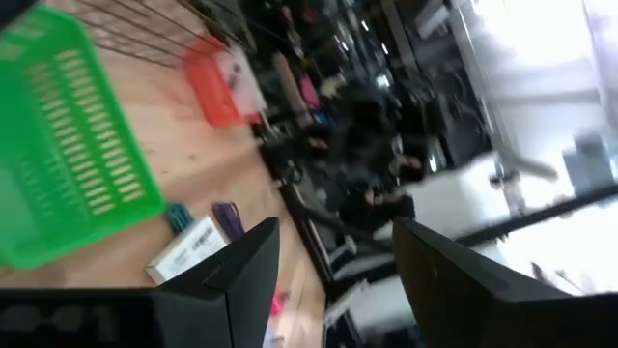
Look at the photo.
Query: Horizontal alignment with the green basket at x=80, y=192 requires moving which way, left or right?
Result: Left
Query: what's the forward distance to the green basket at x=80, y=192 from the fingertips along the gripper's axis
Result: 116 mm
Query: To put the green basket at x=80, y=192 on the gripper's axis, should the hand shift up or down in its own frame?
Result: Down
